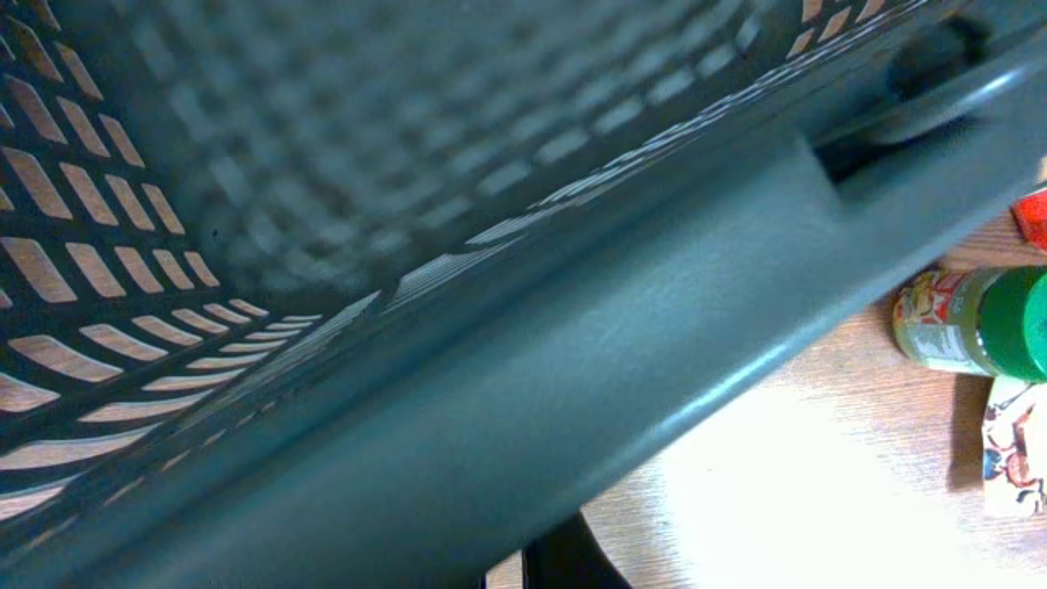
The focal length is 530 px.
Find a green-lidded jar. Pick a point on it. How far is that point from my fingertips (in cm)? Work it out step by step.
Where the fingertips would meet: at (519, 484), depth ≈ 9.5 cm
Green-lidded jar: at (969, 313), depth ≈ 30.5 cm
Ahead = object depth − fingertip depth = 30.5 − 9.5 = 21.0 cm
Right of the fingertips ≈ 25.9 cm
Down from the fingertips ≈ -2.4 cm
Distance = √(ahead² + right² + down²) = √(21.0² + 25.9² + (-2.4)²) = 33.4 cm
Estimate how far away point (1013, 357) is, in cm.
28.8
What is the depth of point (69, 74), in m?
0.230
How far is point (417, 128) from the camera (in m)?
0.286
